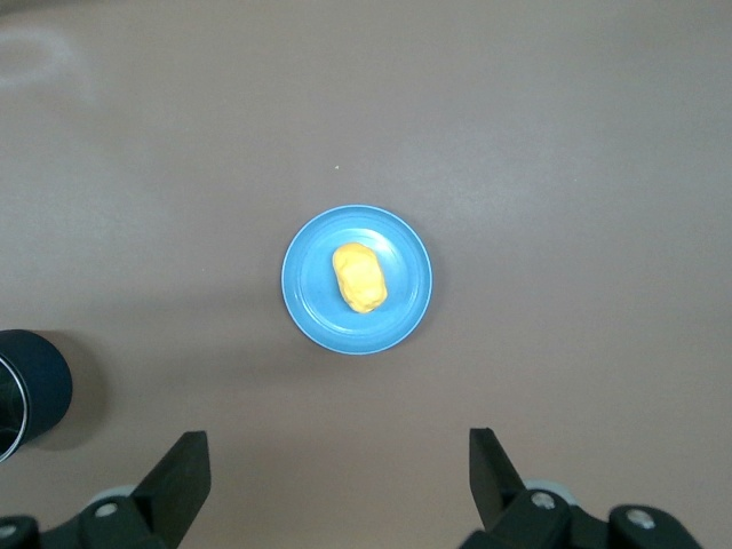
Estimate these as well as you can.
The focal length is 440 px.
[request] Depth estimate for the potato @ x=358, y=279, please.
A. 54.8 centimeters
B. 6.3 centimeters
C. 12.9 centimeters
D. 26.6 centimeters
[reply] A
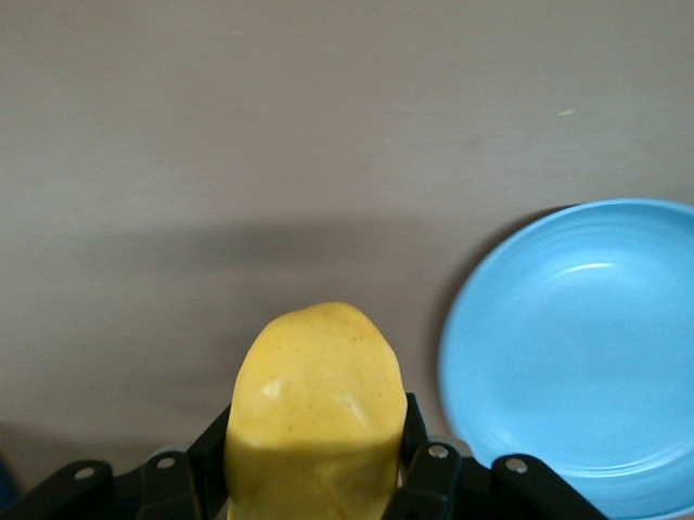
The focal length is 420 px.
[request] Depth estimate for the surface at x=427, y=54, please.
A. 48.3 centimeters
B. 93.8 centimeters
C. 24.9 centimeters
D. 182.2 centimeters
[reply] C
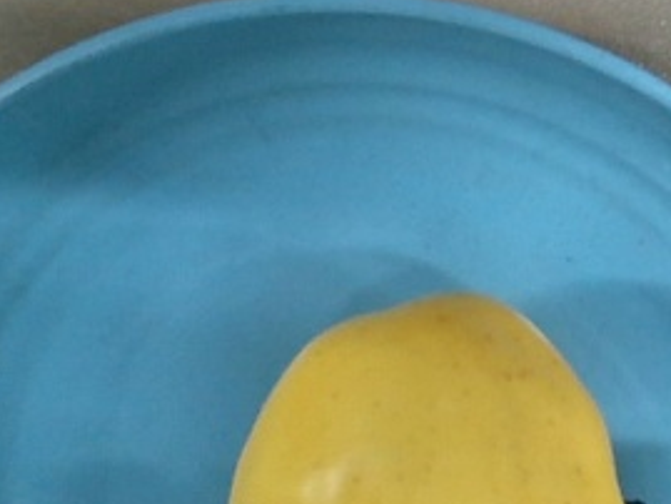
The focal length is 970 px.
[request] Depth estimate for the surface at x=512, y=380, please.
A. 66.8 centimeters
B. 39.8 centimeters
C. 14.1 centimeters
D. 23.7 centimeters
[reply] C
